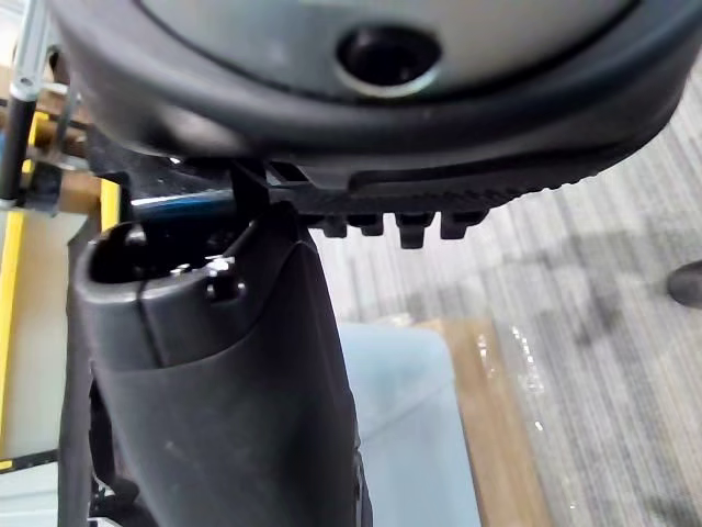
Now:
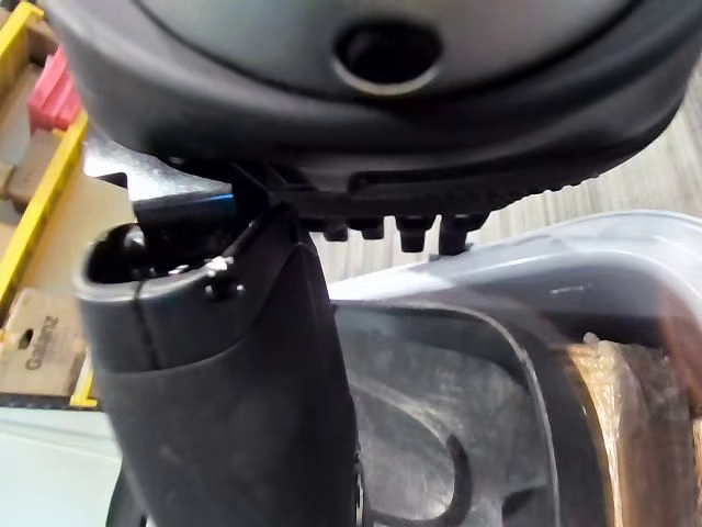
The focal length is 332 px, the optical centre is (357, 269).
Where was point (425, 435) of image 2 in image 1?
hidden
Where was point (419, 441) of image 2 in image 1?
hidden
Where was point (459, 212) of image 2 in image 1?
on the gripper
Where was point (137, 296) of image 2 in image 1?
on the gripper
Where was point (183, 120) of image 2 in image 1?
on the gripper
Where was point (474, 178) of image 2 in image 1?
on the gripper
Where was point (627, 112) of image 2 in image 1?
on the gripper
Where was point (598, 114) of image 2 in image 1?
on the gripper
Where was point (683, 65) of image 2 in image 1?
on the gripper
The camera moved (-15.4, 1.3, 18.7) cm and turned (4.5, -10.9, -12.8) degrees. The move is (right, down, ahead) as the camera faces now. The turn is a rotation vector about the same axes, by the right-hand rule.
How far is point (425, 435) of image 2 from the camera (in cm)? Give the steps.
Match in image 1: hidden, so can't triangulate
Depth: about 14.7 cm
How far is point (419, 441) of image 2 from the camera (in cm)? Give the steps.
Match in image 1: hidden, so can't triangulate
Depth: about 14.6 cm
